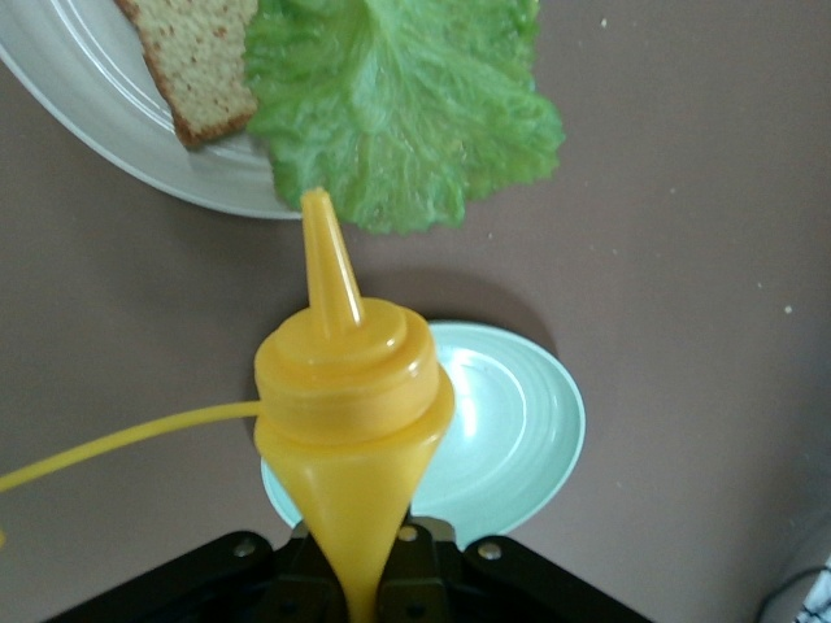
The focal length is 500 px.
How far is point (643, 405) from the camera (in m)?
0.358
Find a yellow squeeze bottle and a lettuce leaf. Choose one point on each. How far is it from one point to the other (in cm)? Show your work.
Yellow squeeze bottle: pixel (356, 390), depth: about 9.5 cm
Lettuce leaf: pixel (403, 107), depth: about 18.9 cm
Gap across the image: about 9.3 cm
Depth gap = 18.9 - 9.5 = 9.4 cm
Straight-line distance = sqrt(gap across the image^2 + depth gap^2) = sqrt(9.3^2 + 9.4^2) = 13.2 cm
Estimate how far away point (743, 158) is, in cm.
27.2
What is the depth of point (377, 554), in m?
0.105
